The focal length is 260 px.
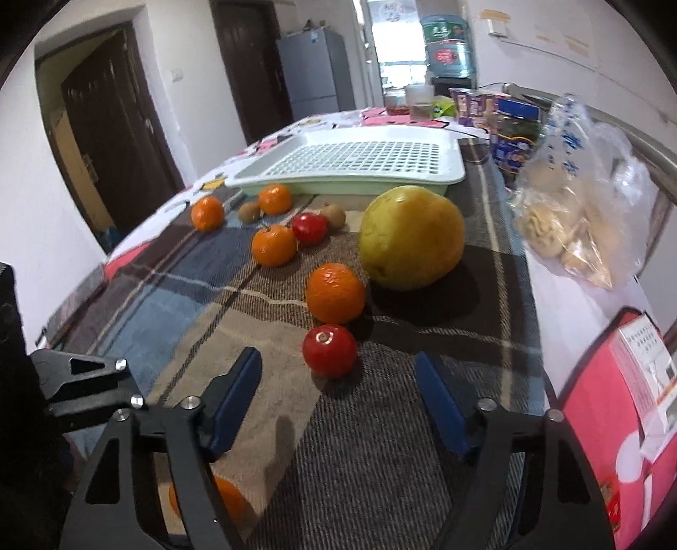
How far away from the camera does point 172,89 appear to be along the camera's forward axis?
1.079 m

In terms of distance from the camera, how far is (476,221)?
8.94 inches

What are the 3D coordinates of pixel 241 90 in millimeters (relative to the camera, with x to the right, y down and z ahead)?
(-780, -1581, 1611)

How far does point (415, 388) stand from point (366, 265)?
8.0 centimetres

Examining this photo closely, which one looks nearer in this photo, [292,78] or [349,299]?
[349,299]

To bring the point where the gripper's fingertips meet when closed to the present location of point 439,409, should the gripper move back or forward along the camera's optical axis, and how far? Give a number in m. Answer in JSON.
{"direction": "back", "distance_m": 0.045}

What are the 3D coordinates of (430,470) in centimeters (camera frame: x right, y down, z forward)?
(4.4, 8.9, 9.4)

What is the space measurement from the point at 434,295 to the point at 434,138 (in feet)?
1.167

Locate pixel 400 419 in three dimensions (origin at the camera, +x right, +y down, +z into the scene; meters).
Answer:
(0.032, 0.070, 0.116)

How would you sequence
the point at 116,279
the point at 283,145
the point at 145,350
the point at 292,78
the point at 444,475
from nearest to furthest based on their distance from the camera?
the point at 444,475, the point at 145,350, the point at 116,279, the point at 283,145, the point at 292,78

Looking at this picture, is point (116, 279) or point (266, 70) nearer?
point (116, 279)

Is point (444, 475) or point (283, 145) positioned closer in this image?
point (444, 475)

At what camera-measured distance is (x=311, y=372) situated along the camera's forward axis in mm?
144

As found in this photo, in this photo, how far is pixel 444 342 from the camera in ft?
0.472

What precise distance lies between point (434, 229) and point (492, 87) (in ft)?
4.157

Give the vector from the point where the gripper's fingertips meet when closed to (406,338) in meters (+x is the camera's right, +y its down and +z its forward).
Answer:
(0.041, -0.003, 0.022)

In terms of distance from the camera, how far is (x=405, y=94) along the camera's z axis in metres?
0.577

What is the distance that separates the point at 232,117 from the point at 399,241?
213.9cm

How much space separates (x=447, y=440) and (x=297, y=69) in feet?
8.964

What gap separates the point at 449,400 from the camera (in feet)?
0.250

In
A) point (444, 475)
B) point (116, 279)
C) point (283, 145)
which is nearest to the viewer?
point (444, 475)

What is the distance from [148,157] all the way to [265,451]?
2.076 metres

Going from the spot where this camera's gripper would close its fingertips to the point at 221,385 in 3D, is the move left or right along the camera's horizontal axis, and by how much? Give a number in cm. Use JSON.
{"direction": "left", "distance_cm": 4.1}

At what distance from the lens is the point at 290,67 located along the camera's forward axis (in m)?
1.815

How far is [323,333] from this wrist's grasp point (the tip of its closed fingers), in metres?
0.013

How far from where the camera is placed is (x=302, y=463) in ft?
0.348

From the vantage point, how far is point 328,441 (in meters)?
0.113
